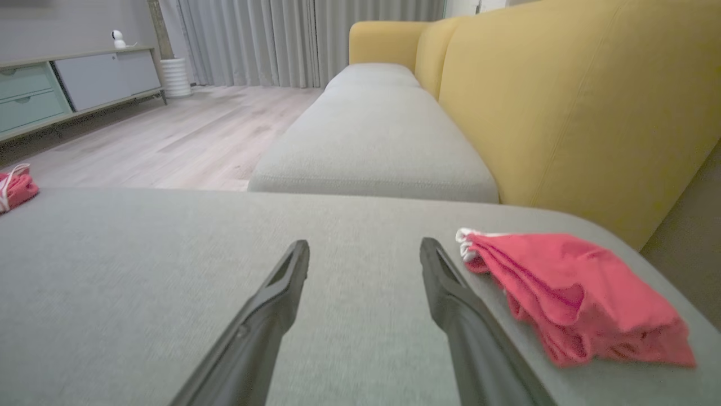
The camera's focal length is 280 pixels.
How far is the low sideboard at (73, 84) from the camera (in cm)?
169.4
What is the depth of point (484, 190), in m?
0.582
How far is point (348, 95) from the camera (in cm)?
114.9
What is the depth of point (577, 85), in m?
0.437
